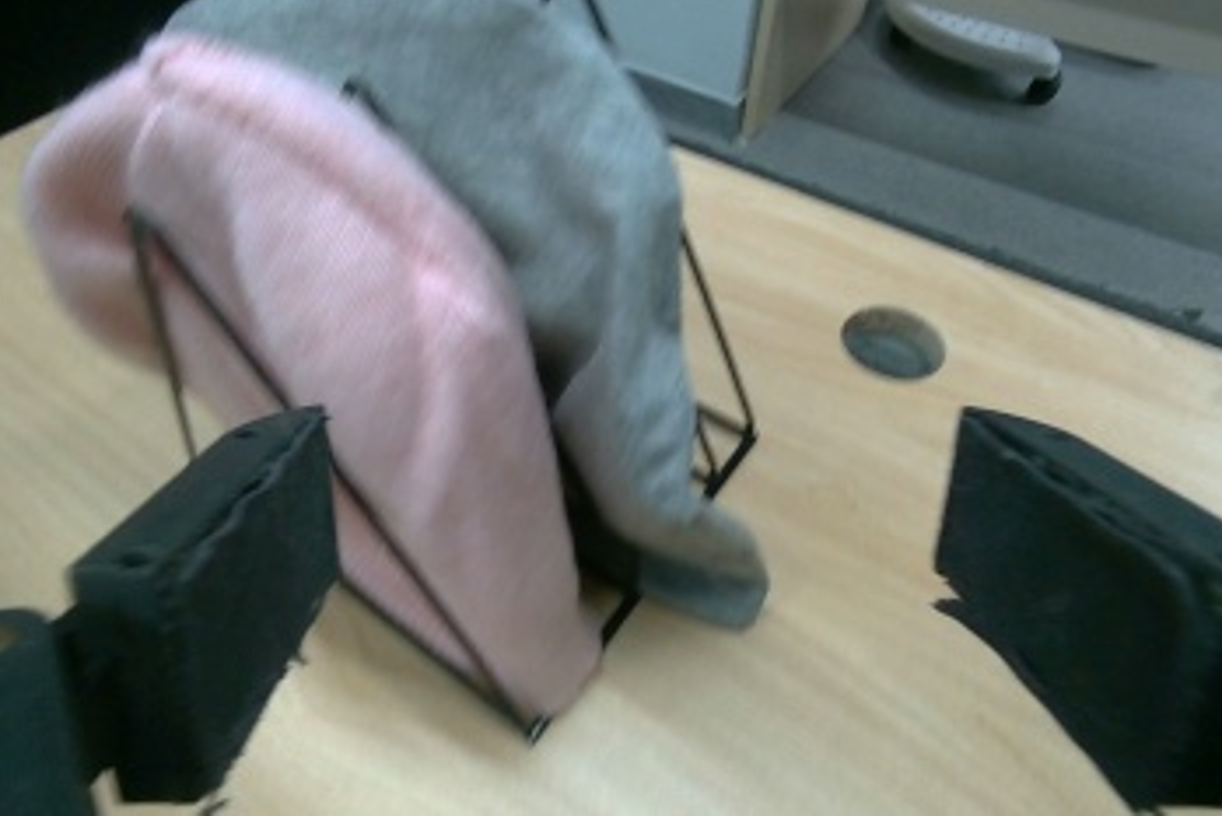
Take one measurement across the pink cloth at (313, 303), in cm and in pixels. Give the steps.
True size ≈ 16.4 cm
Opposite edges: (92, 91), (572, 552)
Apparent size = √((572 − 92)² + (552 − 91)²) = 666 px
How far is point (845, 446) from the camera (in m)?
0.332
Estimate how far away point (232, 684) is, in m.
0.069
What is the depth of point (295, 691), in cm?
27.0
